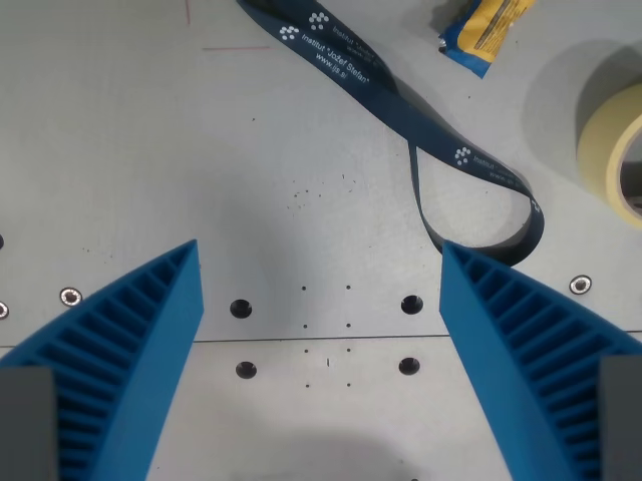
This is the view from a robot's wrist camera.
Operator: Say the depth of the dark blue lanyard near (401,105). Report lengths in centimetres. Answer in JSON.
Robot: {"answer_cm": 42.4}
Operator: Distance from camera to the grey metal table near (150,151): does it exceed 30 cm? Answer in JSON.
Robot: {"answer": true}
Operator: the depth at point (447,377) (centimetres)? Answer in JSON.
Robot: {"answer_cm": 53.7}
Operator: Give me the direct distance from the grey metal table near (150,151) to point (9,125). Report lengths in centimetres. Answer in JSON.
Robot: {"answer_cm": 10.0}
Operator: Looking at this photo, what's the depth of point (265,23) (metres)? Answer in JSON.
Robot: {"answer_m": 0.407}
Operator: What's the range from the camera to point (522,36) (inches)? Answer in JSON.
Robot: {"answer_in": 16.4}
